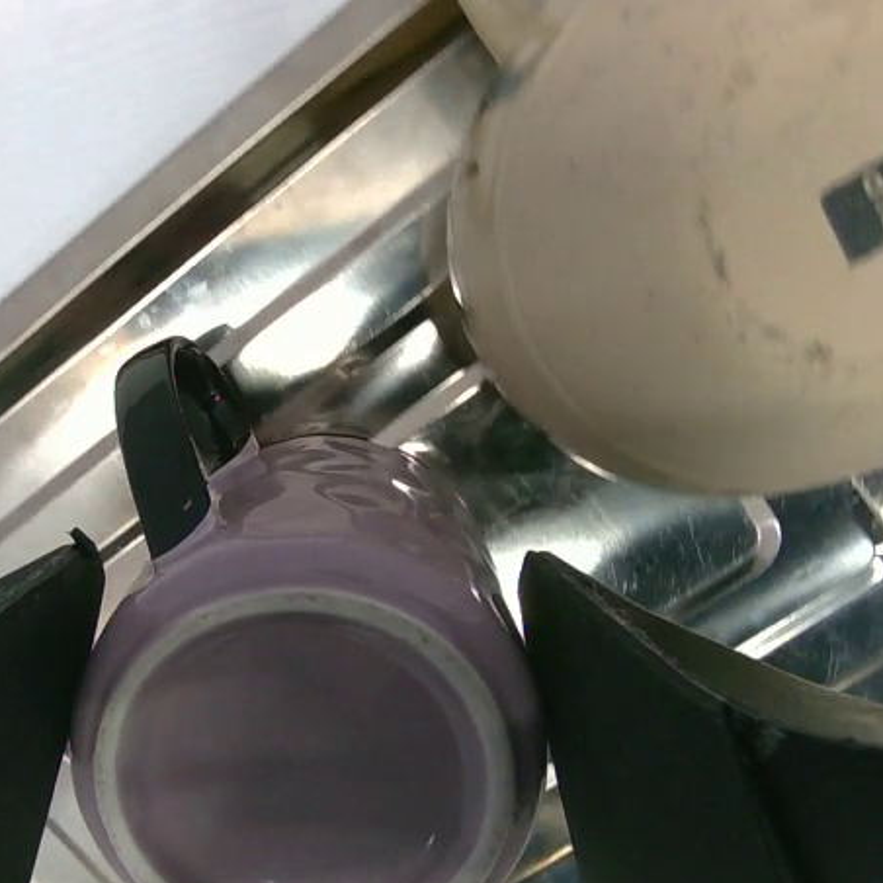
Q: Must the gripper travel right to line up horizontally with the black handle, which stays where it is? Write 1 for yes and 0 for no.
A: 0
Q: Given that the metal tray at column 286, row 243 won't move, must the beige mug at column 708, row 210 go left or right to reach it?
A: left
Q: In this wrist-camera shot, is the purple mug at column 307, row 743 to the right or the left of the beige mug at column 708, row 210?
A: left
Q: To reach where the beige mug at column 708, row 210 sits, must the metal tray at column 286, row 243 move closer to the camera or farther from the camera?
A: closer
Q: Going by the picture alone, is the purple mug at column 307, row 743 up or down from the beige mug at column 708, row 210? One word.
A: down
